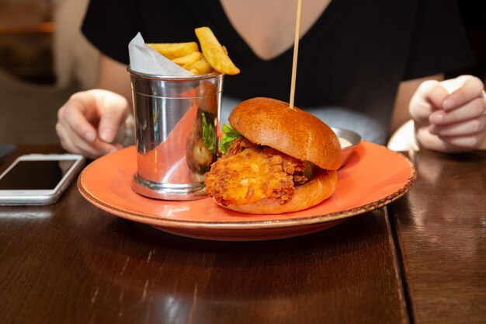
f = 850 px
Q1. Where along the depth axis is the fried chicken patty, counting from the camera?
A1. 73.5 centimeters.

Q2. Tell me the distance between the camera and the bottom bun.
A2. 74.4 centimeters.

Q3. Is the metal fry cup's width bigger than 6 centimeters?
A3. Yep.

Q4. How far should the jaws open to grab the burger located at (273, 160)?
A4. 11.9 centimeters.

Q5. Okay, and how long is the metal fry cup?
A5. 11.0 centimeters.

Q6. Longest side of the bottom bun — how long?
A6. 10.6 centimeters.

Q7. What's the distance from my viewpoint to the metal fry cup?
A7. 76.5 centimeters.

